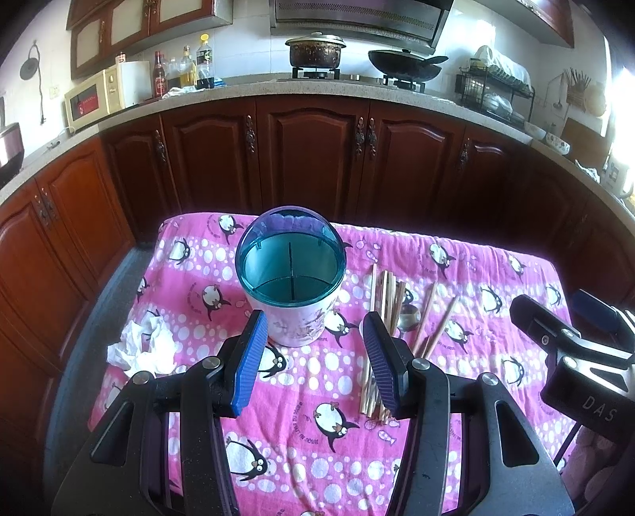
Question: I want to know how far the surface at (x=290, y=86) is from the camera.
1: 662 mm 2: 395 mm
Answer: 1

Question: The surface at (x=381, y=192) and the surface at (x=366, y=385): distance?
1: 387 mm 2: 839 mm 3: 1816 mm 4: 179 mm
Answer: 2

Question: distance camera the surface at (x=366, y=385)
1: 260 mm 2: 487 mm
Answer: 1

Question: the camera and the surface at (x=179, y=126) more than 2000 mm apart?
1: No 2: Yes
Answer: 1

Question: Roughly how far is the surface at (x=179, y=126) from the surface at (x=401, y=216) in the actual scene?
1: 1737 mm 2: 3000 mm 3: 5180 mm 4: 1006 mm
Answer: 4

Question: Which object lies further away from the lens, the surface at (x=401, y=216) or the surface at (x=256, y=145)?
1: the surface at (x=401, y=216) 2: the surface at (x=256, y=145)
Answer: 1

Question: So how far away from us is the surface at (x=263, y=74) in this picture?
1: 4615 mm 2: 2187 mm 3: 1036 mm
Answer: 3

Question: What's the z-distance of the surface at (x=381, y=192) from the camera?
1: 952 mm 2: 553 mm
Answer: 1

